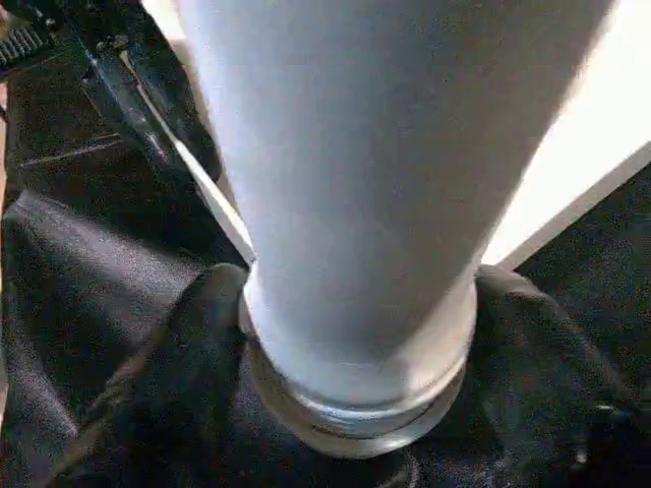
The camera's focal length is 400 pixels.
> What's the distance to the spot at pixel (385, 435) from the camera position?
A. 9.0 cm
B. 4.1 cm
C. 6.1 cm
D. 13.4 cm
A
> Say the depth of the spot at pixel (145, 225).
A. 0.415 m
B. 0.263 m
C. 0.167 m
C
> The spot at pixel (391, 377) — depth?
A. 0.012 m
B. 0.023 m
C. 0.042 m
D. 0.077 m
D
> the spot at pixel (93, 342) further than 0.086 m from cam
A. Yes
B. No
A
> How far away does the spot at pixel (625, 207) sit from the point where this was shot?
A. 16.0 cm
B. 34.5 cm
A
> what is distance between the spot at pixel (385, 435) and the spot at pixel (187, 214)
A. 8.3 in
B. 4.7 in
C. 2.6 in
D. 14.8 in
B
